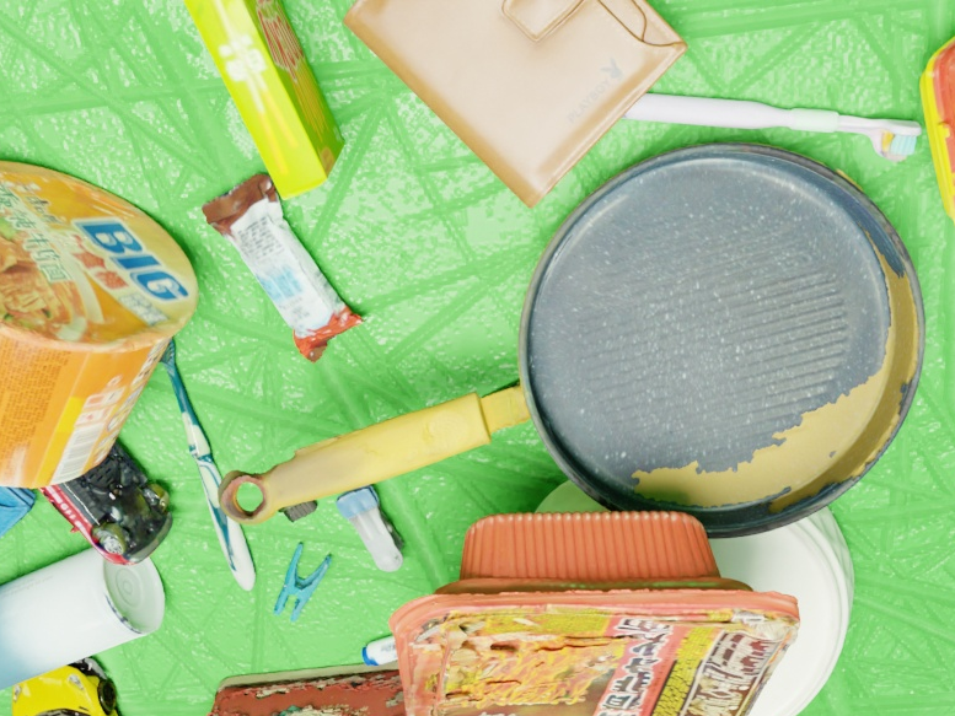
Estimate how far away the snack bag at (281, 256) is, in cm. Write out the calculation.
Opposite edges: (218, 196), (321, 356)
Physical size ≈ 10.2 cm
Size in the image = sqrt((321 - 218)^2 + (356 - 196)^2) = 190 px
Focal length ≈ 1130 px
Depth = focal length * physical size / size in the image = 1130 * 10.2 / 190 = 60.7 cm
